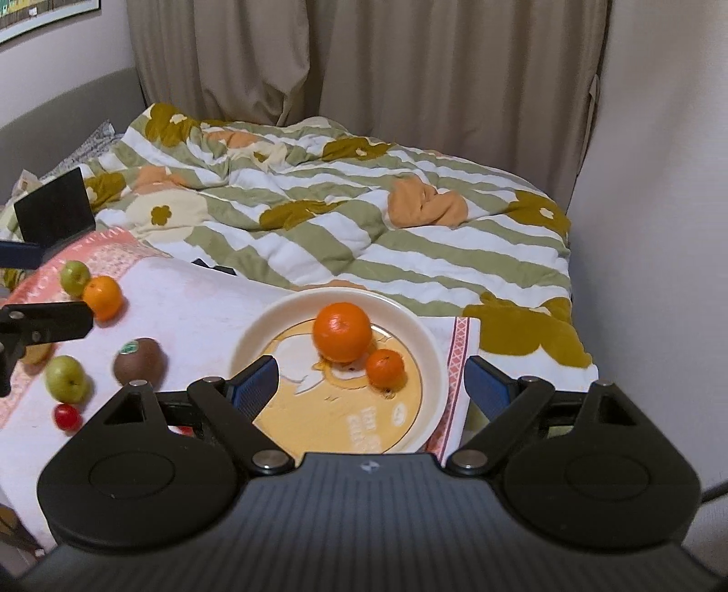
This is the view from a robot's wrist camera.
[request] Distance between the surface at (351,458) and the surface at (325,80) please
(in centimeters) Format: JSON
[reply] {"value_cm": 146.3}
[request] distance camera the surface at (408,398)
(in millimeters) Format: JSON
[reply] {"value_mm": 302}
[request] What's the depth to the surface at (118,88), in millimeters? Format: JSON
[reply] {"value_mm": 1140}
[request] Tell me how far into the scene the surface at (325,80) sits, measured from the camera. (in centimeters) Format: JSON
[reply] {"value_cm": 122.1}
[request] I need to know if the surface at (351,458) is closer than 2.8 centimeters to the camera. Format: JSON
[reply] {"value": false}
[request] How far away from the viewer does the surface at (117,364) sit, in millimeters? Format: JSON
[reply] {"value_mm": 265}
